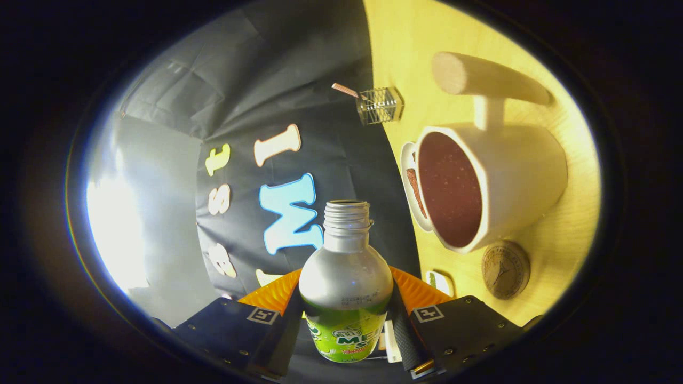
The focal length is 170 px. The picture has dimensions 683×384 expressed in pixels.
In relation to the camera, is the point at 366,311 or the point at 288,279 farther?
the point at 288,279

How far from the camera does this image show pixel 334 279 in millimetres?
87

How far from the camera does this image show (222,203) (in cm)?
81.3

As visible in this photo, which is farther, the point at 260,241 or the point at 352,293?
the point at 260,241

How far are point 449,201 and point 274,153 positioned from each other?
829 millimetres

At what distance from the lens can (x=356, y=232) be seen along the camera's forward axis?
3.80 inches

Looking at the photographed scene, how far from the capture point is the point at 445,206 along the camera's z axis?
0.102 metres

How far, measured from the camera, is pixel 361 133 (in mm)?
680

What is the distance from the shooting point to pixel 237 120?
34.68 inches

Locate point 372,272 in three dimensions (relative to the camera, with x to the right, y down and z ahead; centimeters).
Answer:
(1.5, 4.9, 9.3)

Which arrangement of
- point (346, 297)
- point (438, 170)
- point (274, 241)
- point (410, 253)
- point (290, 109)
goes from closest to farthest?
point (346, 297) < point (438, 170) < point (410, 253) < point (274, 241) < point (290, 109)

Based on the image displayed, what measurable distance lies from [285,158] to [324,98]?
415 mm

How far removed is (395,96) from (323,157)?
0.434m

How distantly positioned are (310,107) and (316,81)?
18.5 centimetres

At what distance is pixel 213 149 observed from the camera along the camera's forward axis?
925 millimetres

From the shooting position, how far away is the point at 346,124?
705mm

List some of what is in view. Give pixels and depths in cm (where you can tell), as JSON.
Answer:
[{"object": "cup", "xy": [496, 184], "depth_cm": 4.5}, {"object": "counter", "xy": [565, 234]}, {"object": "small clear box", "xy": [380, 105]}, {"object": "saucer", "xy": [409, 191], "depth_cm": 42.8}, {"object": "bottle", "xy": [346, 277], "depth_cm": 8.8}, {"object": "round coaster", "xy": [505, 268]}]

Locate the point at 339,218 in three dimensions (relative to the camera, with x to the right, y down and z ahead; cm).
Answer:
(-0.4, 1.2, 9.6)
